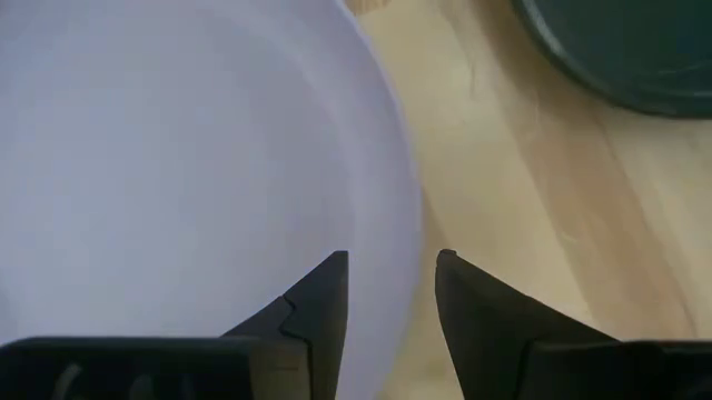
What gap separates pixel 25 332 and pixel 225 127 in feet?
0.50

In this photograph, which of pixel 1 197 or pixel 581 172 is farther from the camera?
pixel 1 197

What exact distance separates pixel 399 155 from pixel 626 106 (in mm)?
88

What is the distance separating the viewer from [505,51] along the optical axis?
0.15m

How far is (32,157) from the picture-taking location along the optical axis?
18.0cm

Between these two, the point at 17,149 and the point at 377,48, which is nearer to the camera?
the point at 377,48

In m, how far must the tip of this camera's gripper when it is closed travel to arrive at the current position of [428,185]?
0.06

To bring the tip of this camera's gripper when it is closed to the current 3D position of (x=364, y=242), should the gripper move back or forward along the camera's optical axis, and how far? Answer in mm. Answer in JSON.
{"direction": "forward", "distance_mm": 54}

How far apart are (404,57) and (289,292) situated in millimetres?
122

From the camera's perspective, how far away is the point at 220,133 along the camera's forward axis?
16.9 cm

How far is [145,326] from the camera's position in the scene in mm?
178

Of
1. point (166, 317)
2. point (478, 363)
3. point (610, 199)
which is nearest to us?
point (478, 363)

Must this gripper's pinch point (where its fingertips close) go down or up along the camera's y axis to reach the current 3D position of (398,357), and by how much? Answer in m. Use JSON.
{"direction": "down", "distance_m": 0.053}

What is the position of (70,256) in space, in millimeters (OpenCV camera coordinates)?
(-145, 28, 181)

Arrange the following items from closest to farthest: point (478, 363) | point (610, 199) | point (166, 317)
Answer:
point (478, 363)
point (610, 199)
point (166, 317)

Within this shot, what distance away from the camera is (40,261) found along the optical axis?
183 millimetres

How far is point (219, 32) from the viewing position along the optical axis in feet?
0.55

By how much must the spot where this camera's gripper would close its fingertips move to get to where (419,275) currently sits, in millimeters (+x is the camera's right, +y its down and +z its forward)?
(17, 14, 52)

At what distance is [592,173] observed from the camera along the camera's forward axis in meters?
0.15

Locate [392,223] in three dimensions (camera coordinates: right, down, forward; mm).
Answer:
(15, 10, 159)

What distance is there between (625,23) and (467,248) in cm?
11.1

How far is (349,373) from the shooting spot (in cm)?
16.2

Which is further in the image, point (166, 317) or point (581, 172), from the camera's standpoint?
point (166, 317)

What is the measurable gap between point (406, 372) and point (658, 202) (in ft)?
0.43

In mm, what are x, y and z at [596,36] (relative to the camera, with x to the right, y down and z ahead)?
(96, -66, 143)

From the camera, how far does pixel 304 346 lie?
0.179 feet

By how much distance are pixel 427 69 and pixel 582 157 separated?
0.249ft
